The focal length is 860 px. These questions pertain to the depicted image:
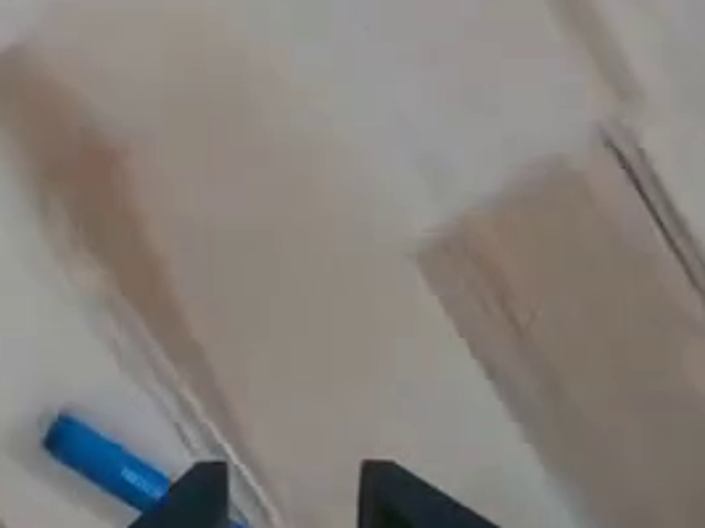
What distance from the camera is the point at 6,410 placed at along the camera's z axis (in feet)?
0.468

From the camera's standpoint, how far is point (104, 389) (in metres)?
0.144

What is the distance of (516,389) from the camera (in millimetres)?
153

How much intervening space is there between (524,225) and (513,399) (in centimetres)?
3.0

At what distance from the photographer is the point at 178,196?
139mm

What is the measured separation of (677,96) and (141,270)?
8.9 centimetres

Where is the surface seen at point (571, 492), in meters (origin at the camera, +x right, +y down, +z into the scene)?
(0.039, 0.041, 0.158)

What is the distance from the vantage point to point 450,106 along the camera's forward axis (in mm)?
142

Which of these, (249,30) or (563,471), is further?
(563,471)

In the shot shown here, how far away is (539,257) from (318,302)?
3.7 centimetres

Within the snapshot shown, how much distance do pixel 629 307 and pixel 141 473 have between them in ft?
0.290

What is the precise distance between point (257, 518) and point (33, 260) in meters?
0.061

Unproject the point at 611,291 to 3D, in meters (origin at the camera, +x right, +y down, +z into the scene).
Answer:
(0.042, 0.005, 0.151)

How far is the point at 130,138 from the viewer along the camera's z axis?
0.136 m

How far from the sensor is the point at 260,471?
5.93 inches

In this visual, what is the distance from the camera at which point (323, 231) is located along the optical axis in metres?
0.143

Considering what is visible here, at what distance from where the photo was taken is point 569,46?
0.466 ft

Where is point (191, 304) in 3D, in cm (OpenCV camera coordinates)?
(-2.7, 0.7, 14.3)

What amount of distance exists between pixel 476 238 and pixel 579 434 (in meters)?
0.040
